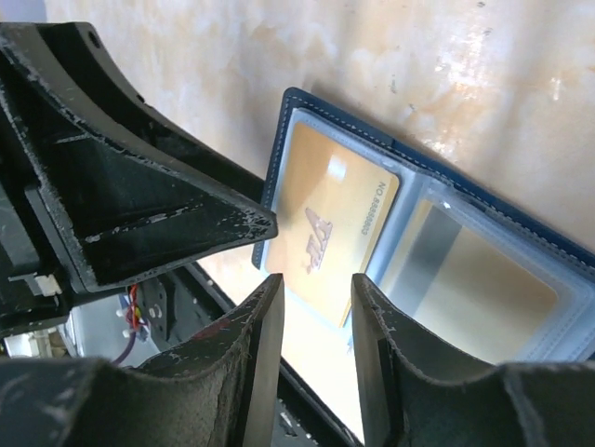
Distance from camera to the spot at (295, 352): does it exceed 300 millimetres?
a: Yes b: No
b
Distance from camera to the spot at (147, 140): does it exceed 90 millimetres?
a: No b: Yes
b
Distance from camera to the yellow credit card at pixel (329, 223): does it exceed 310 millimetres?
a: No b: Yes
a
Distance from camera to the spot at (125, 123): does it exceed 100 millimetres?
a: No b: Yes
b
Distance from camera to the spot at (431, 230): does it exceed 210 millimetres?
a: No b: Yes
a
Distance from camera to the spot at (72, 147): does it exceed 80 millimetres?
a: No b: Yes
b
